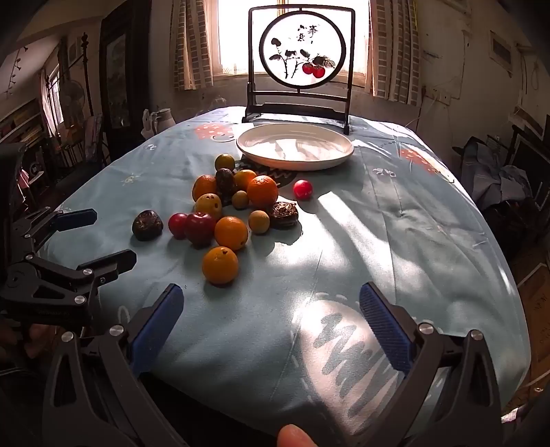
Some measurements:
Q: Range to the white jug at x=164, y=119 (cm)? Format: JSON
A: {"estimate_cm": 101.9}
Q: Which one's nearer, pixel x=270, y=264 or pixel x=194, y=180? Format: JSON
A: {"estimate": "pixel x=270, y=264"}
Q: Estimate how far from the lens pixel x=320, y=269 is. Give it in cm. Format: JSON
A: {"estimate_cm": 20.8}
